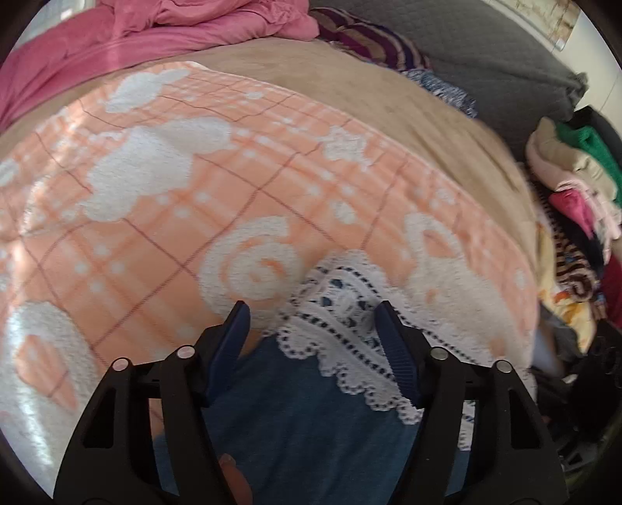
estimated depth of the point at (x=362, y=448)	8.1 cm
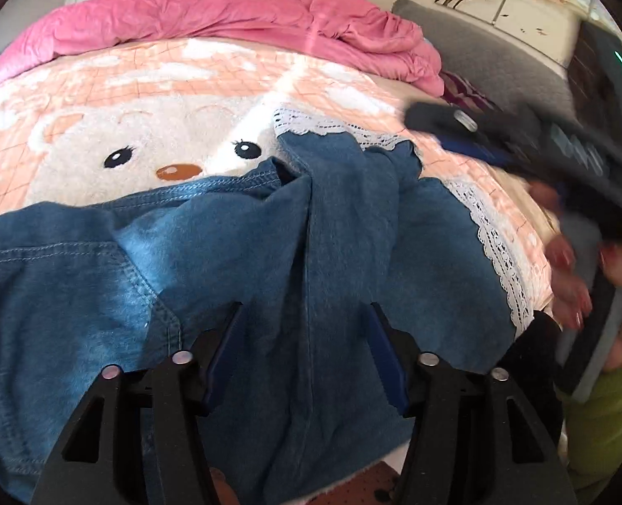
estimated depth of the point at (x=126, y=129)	18.1 cm
